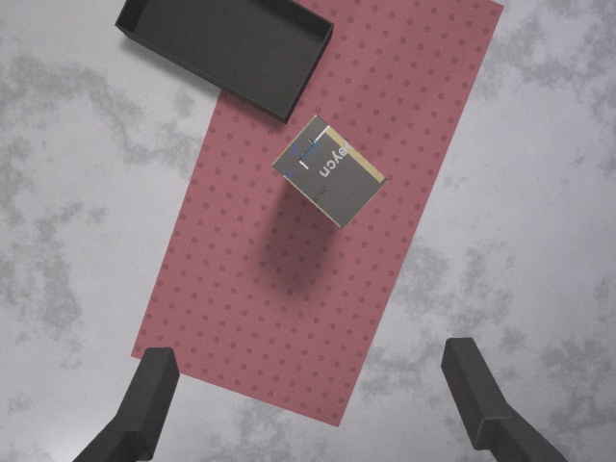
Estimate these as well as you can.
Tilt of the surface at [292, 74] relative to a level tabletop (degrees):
0°
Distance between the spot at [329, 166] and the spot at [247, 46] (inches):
10 inches
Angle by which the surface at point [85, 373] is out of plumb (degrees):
90°
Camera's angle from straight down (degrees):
5°
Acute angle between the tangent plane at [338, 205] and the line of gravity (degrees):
90°
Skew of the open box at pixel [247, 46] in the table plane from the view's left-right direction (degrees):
28°
